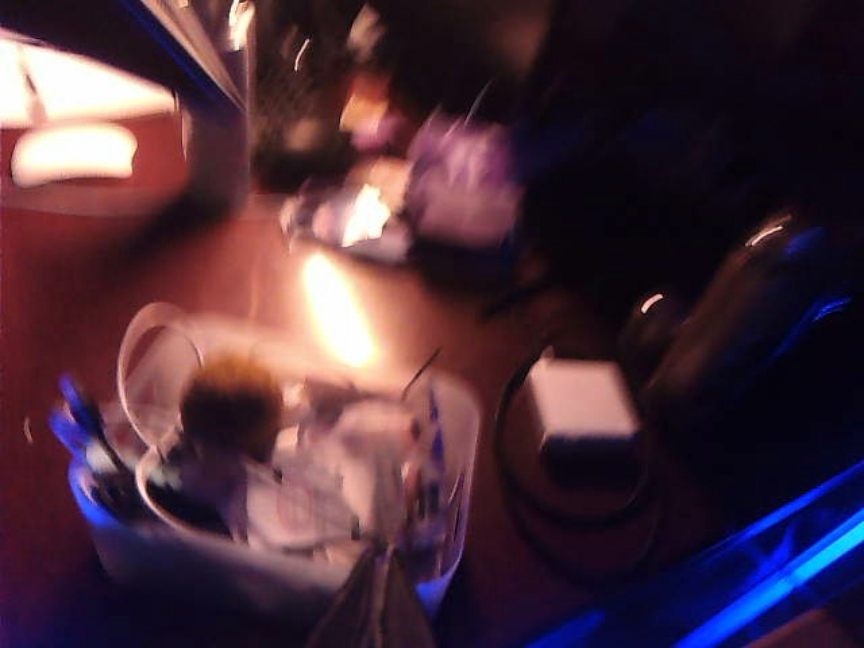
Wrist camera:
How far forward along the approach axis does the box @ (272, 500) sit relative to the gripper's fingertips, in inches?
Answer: 7.5 in
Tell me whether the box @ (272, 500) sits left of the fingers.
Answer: yep
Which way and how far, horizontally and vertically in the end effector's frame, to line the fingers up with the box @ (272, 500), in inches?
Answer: 3.7 in to the left, 7.8 in down
